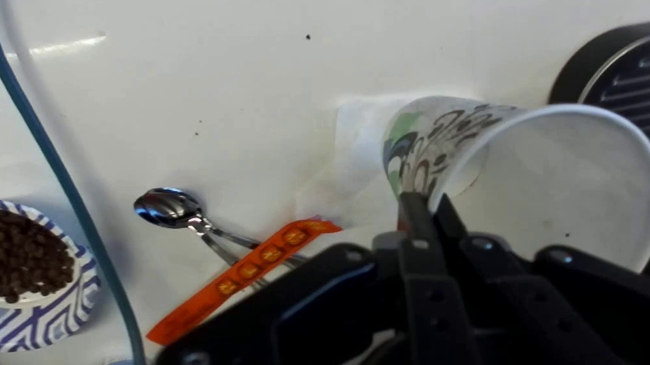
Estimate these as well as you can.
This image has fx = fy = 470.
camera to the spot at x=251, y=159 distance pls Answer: 38 cm
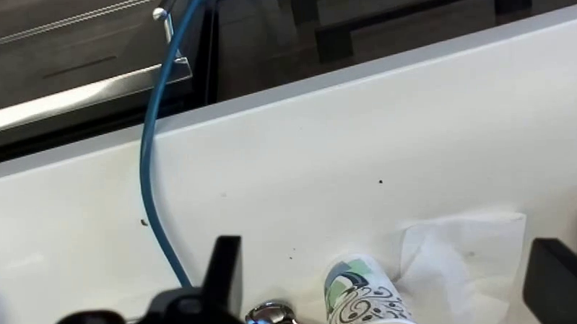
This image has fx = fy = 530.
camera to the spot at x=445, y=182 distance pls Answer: 49 cm
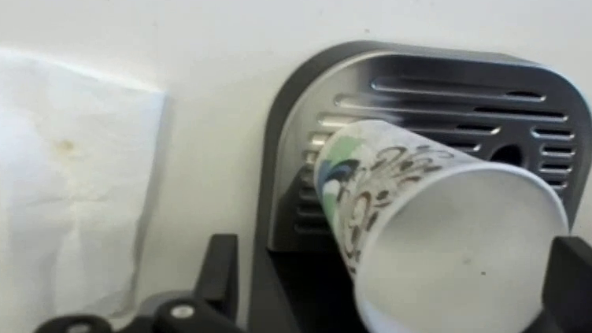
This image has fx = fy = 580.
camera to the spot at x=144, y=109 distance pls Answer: 32 cm
